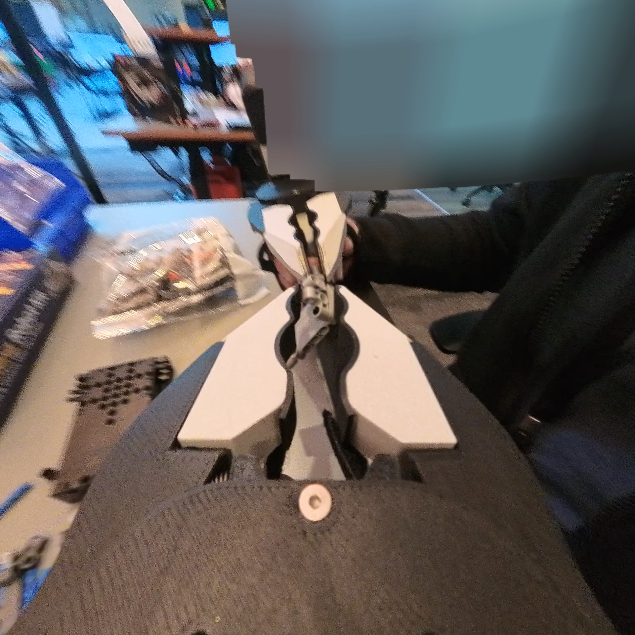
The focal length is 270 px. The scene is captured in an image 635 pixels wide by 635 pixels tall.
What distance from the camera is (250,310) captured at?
1.145ft

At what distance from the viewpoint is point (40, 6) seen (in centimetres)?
330.8

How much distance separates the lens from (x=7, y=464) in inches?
8.26

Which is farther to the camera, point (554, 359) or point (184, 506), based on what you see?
point (554, 359)

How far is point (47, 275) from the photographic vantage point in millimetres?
313

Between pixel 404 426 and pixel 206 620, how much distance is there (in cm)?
5.0

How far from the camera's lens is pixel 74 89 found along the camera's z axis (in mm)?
3790

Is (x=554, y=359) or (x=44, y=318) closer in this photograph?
(x=554, y=359)

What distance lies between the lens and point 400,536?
4.5cm

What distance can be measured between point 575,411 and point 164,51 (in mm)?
3085

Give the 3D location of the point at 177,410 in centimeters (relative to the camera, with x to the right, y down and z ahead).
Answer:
(-3.7, 2.5, 7.1)

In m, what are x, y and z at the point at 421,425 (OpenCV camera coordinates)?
(0.026, 0.027, 0.067)

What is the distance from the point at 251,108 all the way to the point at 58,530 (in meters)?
0.338

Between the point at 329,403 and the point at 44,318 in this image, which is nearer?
the point at 329,403

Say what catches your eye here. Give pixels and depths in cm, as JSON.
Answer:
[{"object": "dark sleeve", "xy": [429, 247], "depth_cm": 34.7}, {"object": "kit box", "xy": [20, 309], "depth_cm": 26.8}]

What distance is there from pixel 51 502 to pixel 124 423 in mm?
67

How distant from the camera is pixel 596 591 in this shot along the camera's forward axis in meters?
0.160

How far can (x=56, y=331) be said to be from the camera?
0.307 m
